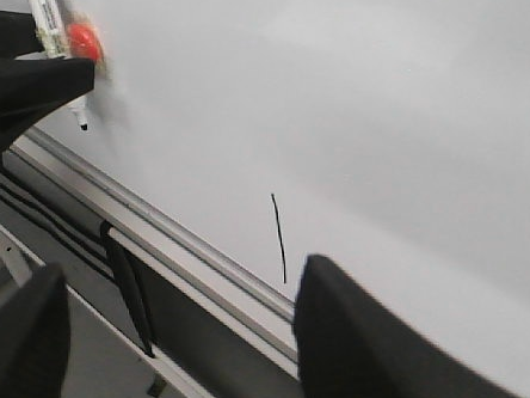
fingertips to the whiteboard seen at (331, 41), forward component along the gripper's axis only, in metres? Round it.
~0.13 m.
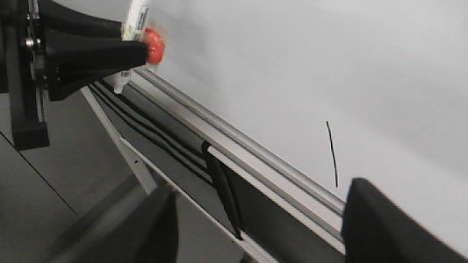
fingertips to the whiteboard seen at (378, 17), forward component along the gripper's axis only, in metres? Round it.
~0.13 m.
